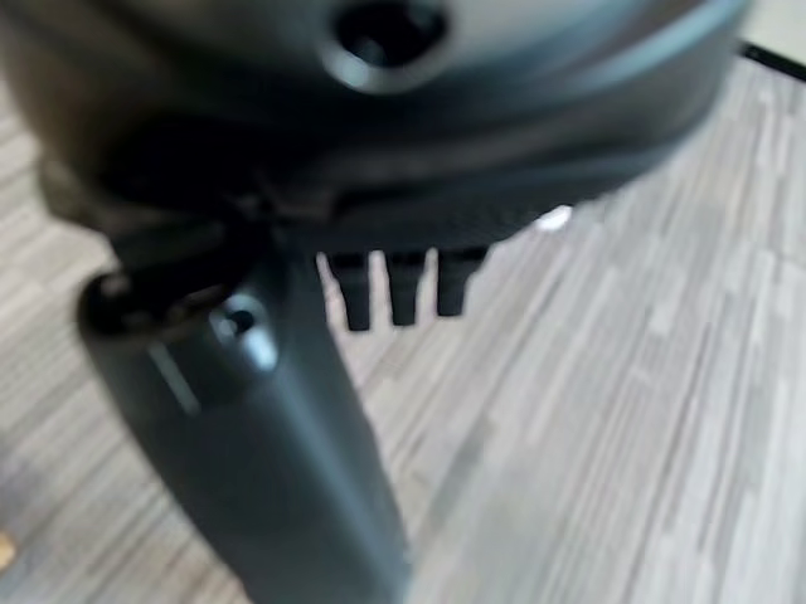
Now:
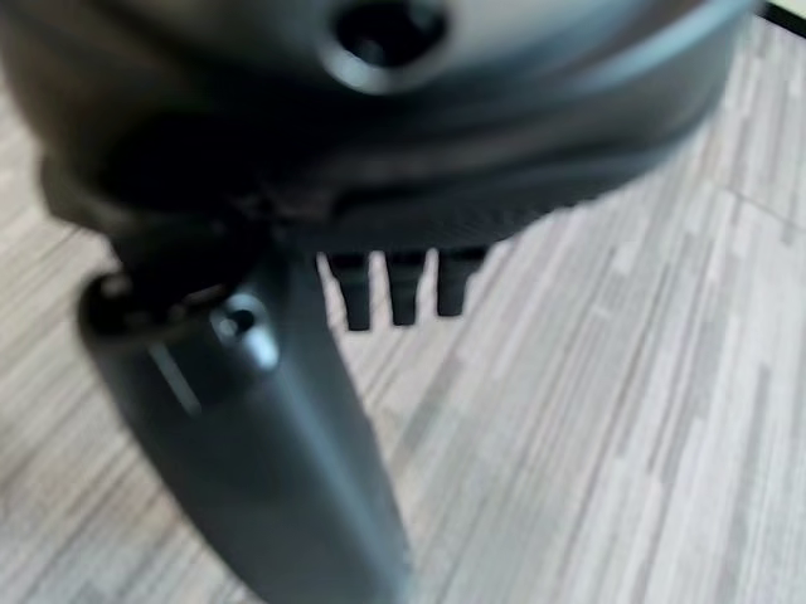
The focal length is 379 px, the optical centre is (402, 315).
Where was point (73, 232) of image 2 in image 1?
hidden
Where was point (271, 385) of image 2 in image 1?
on the gripper
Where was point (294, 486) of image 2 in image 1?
on the gripper
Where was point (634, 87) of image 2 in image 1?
on the gripper
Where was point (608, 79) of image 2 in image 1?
on the gripper
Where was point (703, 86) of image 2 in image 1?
on the gripper
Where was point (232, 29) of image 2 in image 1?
on the gripper
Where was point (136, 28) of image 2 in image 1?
on the gripper
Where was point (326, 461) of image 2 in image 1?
on the gripper
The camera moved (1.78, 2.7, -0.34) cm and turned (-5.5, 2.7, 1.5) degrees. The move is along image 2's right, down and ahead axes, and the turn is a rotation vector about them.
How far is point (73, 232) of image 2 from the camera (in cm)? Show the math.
In image 1: hidden, so can't triangulate
Depth by eye ≈ 52.6 cm
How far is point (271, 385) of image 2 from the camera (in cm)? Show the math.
In image 1: it moves with the camera, so can't triangulate
Depth by eye ≈ 5.8 cm
